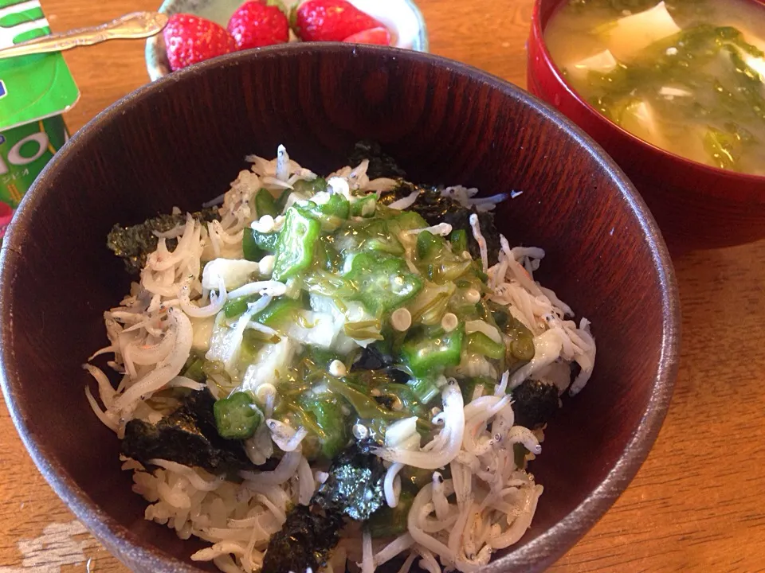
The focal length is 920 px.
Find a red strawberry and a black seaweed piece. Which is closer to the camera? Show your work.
Red strawberry: at (194, 40), depth ≈ 29.9 cm
Black seaweed piece: at (186, 439), depth ≈ 22.0 cm
Comparison: 22.0 < 29.9
Closer to the camera: black seaweed piece
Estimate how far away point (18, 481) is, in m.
0.241
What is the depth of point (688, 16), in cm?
30.3
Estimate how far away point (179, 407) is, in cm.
22.7
